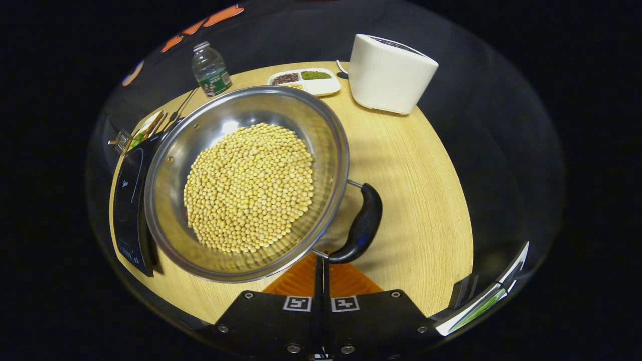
**Question:** is the spot at <191, 239> closer than 10 in to the camera
(yes/no)
**Answer:** yes

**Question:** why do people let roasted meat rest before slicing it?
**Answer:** resting helps the meat hold on to its juices so it stays moist when you cut it.

**Question:** What's the camera's distance to the pot located at <246, 185> (inches)?
**Answer:** 7.1

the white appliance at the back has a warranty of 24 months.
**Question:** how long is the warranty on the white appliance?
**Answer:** its warranty lasts 24 months.

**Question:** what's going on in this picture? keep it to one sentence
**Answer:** a gripper is near a metal pan full of pale yellow beans on a wooden table, with a water bottle, a divided dish and a white appliance behind it.

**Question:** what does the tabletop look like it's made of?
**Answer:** light-coloured wood

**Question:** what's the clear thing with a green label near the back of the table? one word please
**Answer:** bottle

**Question:** Assess if the spot at <456, 188> is at a larger distance from the camera than the spot at <358, 277>. (yes/no)
**Answer:** yes

